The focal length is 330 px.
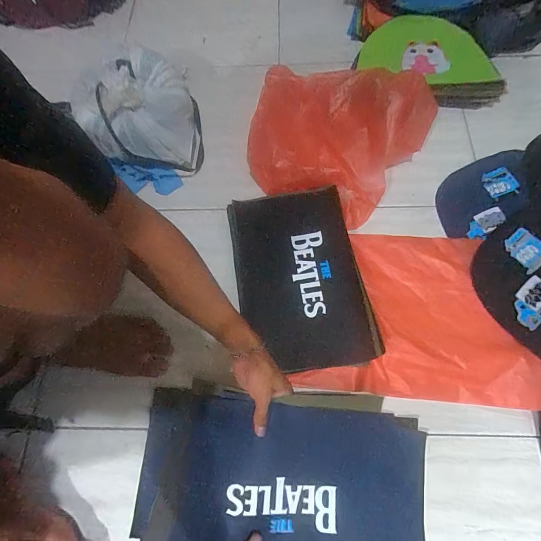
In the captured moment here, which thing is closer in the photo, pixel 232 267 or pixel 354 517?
pixel 354 517

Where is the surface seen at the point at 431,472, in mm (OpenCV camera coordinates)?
(237, 298, 492)

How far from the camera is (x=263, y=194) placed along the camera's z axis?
2.224ft

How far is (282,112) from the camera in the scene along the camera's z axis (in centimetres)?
69.8

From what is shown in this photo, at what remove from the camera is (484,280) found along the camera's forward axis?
585 mm

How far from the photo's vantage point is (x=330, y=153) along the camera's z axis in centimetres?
66.5

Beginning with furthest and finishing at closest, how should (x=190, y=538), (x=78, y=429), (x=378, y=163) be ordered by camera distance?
(x=378, y=163)
(x=78, y=429)
(x=190, y=538)

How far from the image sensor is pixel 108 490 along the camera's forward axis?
1.636ft

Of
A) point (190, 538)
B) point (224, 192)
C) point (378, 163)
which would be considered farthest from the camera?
point (224, 192)

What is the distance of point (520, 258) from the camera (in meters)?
0.607

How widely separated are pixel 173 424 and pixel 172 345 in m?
0.123

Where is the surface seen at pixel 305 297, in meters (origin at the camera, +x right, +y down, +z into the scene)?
(0.062, 0.047, 0.586)

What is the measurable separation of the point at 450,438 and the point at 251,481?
306mm

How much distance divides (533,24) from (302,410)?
0.972 meters

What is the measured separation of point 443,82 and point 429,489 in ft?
2.546

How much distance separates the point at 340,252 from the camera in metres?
0.626

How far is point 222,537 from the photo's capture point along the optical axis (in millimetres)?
442

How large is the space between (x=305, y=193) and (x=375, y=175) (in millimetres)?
135

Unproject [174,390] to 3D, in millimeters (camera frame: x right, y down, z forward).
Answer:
(-157, 196, 543)

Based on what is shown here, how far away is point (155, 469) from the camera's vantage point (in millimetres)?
502

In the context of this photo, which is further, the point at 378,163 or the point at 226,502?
the point at 378,163

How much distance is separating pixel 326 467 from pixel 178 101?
2.324ft

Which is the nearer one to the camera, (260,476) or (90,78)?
(260,476)
